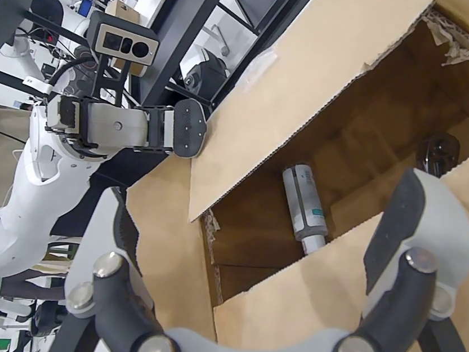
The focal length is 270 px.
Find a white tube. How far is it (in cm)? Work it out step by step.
Location: (303, 212)
Endpoints: (289, 213), (320, 204)
Size in pixels = √((320 − 289)² + (213 − 204)²) = 32 px
True size ≈ 3.7 cm
Depth = focal length × true size / size in pixels = 270 × 3.7 / 32 = 31.2 cm
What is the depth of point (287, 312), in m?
0.16
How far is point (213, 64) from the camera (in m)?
1.32
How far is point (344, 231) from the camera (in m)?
0.31
